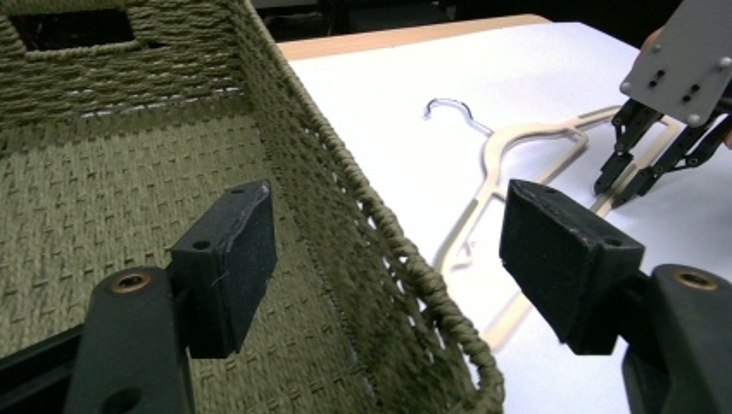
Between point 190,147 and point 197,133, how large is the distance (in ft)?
0.07

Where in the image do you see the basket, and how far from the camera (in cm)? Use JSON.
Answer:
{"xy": [363, 214], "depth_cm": 16.3}

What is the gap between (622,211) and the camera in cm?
33.9

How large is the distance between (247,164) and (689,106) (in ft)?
1.06

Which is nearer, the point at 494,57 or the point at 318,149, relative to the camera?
the point at 318,149

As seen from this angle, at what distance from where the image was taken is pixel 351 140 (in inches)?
14.73

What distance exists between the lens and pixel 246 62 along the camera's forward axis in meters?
0.34

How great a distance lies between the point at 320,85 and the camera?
0.44 m

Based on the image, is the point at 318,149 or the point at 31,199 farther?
the point at 31,199

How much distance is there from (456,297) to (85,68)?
0.37 meters

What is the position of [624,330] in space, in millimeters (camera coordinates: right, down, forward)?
(50, 24, 73)

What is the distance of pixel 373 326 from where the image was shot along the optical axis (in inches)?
7.18

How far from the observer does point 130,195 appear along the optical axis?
293 mm

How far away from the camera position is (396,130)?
393mm

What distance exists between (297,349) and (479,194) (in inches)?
8.17

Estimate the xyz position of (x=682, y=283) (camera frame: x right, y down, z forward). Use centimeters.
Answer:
(5.5, 1.3, 6.5)

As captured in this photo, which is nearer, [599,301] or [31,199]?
[599,301]

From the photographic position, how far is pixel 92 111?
35.4 centimetres
